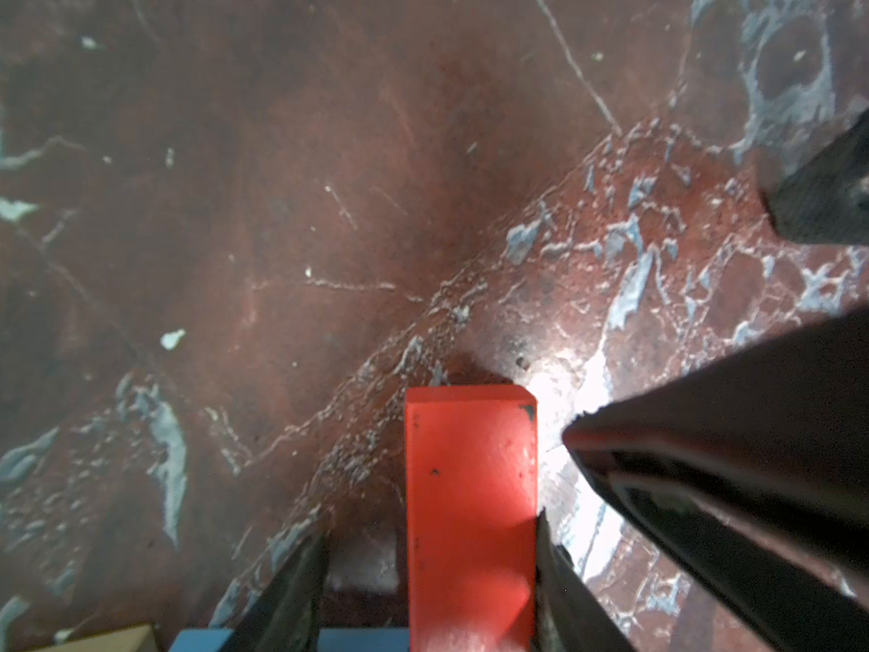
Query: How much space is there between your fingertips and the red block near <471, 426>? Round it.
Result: 4 cm
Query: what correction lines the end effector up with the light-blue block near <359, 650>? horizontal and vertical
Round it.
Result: left: 2 cm, then down: 2 cm
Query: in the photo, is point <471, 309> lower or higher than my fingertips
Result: higher
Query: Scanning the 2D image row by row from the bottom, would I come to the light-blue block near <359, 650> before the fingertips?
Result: yes
